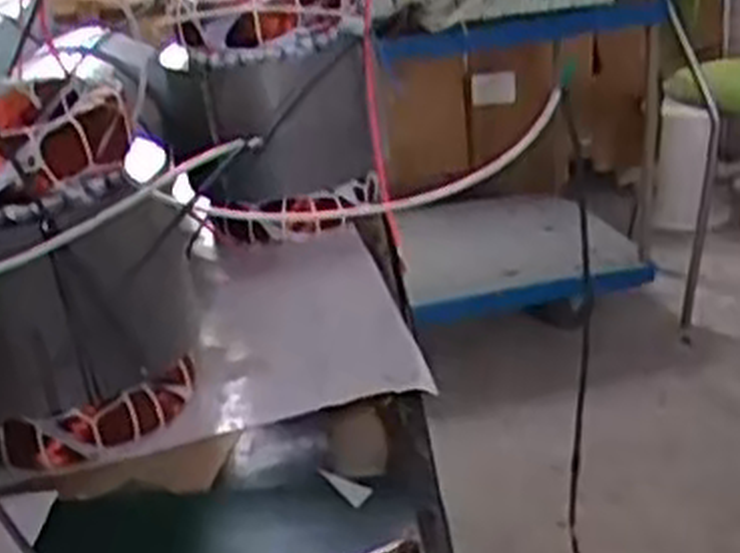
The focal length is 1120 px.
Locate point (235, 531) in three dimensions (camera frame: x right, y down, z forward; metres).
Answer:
(-0.064, 0.123, 0.535)

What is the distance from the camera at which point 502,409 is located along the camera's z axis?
217.0cm

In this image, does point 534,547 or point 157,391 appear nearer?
point 157,391

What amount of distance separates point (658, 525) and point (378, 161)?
1.082m

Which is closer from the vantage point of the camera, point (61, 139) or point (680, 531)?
point (61, 139)

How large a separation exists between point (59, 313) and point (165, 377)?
99 millimetres

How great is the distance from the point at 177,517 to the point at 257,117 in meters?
0.375

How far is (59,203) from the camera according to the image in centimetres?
56.0

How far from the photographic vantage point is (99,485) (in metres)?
0.555

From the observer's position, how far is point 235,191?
0.839 metres

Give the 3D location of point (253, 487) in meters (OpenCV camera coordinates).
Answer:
(-0.057, 0.104, 0.550)

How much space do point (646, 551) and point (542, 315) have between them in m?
0.804

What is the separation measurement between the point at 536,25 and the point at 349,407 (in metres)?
1.903

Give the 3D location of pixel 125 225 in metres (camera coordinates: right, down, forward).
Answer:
(-0.124, -0.026, 0.565)

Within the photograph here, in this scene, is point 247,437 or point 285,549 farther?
point 247,437

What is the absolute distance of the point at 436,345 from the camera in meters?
2.126

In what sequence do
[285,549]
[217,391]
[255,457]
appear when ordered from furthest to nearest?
1. [217,391]
2. [255,457]
3. [285,549]

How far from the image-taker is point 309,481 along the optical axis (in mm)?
545

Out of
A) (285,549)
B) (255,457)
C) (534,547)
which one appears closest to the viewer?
(285,549)

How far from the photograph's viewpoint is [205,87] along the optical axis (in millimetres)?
794

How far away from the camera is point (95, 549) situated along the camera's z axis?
524mm

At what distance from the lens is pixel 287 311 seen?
29.70 inches

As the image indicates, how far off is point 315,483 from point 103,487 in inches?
4.25
